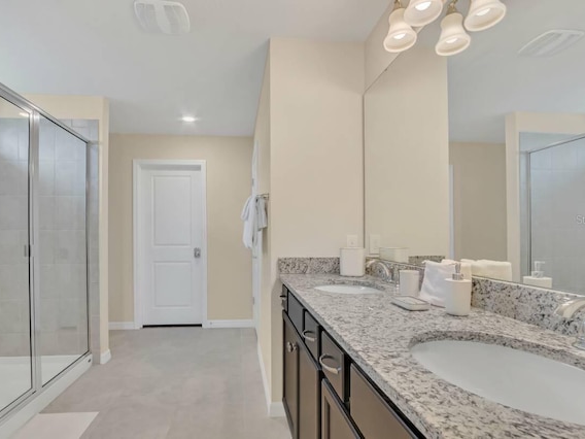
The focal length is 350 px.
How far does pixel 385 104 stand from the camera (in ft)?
6.61

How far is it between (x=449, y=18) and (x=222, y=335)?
11.9 feet

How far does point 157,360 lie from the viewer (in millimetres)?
3208

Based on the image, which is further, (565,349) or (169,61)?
(169,61)

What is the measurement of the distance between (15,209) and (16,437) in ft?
4.88

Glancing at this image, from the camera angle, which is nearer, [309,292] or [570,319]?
[570,319]

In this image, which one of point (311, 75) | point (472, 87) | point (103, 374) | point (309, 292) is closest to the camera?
point (472, 87)

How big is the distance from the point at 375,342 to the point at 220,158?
3.82 m

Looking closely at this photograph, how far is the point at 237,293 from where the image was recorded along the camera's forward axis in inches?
171

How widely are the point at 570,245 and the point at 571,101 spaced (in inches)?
14.8

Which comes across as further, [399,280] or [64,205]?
[64,205]

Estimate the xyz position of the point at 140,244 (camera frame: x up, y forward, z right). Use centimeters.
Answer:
(-31, 427, -185)

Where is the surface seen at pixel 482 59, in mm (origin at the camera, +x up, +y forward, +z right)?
(577, 1245, 686)

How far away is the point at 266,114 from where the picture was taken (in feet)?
8.18

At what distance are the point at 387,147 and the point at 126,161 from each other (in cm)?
342

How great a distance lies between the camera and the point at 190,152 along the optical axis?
432cm

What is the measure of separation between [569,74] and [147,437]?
99.3 inches

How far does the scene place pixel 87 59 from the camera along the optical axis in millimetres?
2480

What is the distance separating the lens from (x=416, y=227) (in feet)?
5.72

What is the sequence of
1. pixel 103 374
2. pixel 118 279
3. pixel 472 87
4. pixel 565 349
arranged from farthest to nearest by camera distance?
1. pixel 118 279
2. pixel 103 374
3. pixel 472 87
4. pixel 565 349

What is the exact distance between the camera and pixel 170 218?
4387 millimetres

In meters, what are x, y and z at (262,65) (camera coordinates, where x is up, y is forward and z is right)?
(1.14, 2.59, -0.22)

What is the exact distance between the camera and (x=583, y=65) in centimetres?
87
